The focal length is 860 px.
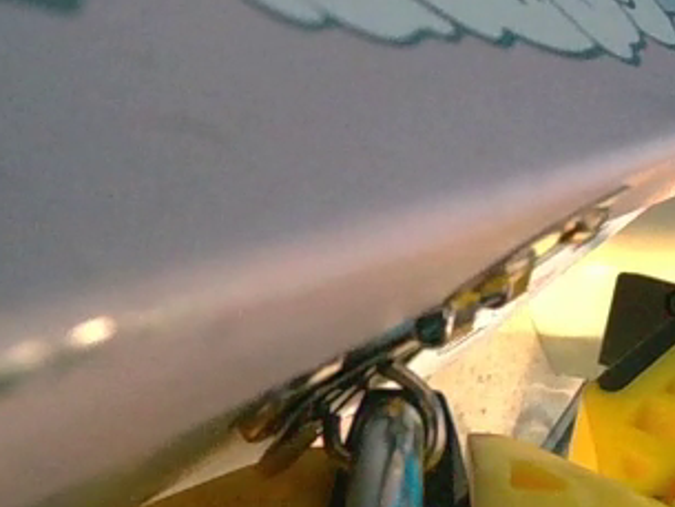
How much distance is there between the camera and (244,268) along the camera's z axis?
4.6cm

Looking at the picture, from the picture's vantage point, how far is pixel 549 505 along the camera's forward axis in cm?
7.7

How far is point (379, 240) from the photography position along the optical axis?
54 millimetres

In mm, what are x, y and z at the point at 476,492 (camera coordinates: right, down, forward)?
(13, 21, 79)

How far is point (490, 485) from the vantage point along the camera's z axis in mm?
80

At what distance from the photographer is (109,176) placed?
43 millimetres

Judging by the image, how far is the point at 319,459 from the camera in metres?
0.086

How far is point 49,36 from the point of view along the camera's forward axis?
44 mm

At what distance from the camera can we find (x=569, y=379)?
49.0cm

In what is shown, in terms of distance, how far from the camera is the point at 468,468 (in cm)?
8.3

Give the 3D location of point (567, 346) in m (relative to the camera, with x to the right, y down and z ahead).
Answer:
(0.122, 0.049, 0.456)

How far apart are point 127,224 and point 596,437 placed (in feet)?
0.390

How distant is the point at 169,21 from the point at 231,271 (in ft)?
0.053

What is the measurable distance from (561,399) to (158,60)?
0.464 m

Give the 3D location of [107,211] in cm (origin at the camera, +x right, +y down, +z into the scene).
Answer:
(-1.1, -0.2, 4.2)

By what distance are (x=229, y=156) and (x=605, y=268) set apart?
1.258 feet
